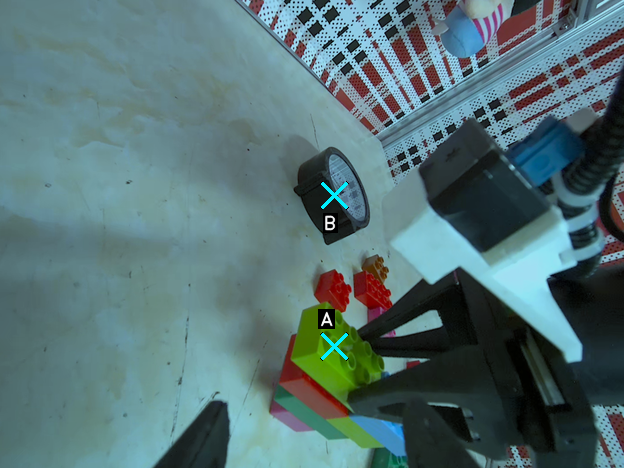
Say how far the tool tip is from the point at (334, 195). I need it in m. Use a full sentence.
Measured from the fingertips, the point at (334, 195) is 0.264 metres away.
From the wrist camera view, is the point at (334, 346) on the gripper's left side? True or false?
false
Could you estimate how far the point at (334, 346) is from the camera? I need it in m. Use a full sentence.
From where the picture was taken, the point at (334, 346) is about 0.171 metres away.
